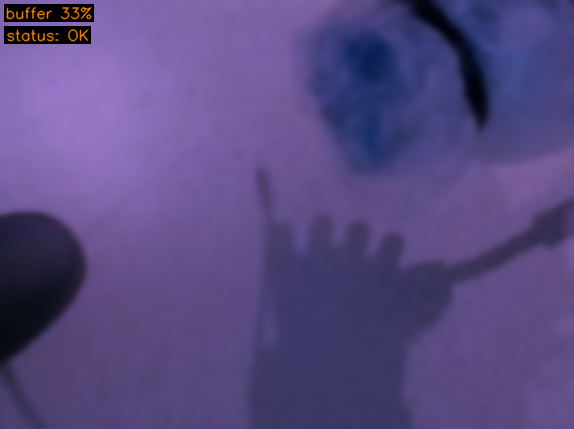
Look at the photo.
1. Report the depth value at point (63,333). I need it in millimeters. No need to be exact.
The distance from the camera to point (63,333) is 412 mm.
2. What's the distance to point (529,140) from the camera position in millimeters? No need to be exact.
From where the picture was taken, point (529,140) is about 139 mm away.
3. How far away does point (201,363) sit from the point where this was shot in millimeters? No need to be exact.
The photo places point (201,363) at a depth of 415 mm.
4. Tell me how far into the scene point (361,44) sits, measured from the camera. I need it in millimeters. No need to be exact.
Point (361,44) lies at roughly 126 mm from the camera.
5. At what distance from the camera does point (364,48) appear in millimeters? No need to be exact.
From where the picture was taken, point (364,48) is about 126 mm away.
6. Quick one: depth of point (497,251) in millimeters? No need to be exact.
The camera sees point (497,251) at a depth of 444 mm.
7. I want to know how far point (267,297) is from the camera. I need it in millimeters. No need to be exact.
The depth of point (267,297) is 425 mm.
